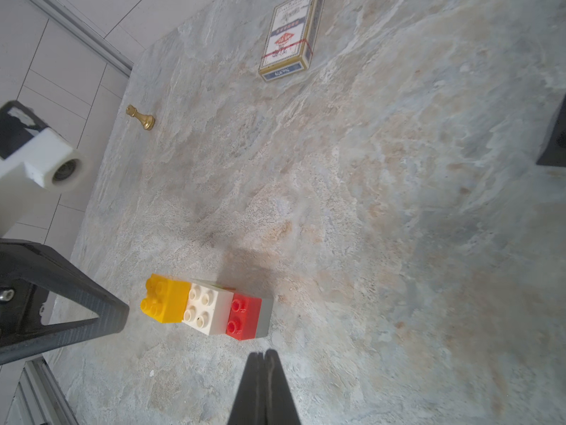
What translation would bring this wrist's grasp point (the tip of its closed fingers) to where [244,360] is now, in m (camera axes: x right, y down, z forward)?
(-0.029, 0.075, 0.125)

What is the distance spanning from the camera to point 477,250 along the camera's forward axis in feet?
0.524

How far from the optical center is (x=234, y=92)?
344 millimetres

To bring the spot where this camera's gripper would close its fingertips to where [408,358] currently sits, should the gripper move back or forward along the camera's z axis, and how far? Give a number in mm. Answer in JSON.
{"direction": "forward", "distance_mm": 67}

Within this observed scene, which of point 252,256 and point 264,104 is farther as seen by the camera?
point 264,104

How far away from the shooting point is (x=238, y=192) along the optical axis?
0.284 m

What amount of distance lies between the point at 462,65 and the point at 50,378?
2.466 feet

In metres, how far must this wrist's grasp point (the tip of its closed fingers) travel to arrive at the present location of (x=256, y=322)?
0.116

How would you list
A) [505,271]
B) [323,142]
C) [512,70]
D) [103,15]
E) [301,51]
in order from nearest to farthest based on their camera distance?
[505,271] < [512,70] < [323,142] < [301,51] < [103,15]

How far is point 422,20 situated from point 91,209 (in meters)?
0.668

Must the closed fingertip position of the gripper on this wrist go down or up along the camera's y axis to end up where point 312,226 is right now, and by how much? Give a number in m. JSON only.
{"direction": "up", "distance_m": 0.042}

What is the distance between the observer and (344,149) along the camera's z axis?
22.8 centimetres

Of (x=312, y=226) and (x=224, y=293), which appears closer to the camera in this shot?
(x=224, y=293)

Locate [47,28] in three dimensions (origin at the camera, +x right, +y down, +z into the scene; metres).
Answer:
(-0.554, -0.403, 0.532)

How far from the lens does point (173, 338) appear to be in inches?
10.70

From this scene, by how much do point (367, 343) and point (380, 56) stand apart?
0.233 meters

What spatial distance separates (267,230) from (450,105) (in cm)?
17.6

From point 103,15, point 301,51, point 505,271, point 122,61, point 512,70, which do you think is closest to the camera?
point 505,271

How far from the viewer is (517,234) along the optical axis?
153 mm

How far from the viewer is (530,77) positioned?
6.87 inches

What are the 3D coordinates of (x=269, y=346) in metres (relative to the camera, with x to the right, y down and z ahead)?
(-0.013, 0.112, 0.208)

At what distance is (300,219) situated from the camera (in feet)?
0.755

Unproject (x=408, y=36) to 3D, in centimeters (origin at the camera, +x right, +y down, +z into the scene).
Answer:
(10.8, -14.4, 22.9)

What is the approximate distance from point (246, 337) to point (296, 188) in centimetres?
13.6

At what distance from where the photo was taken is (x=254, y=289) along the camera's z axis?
234mm

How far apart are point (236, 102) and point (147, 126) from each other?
0.236m
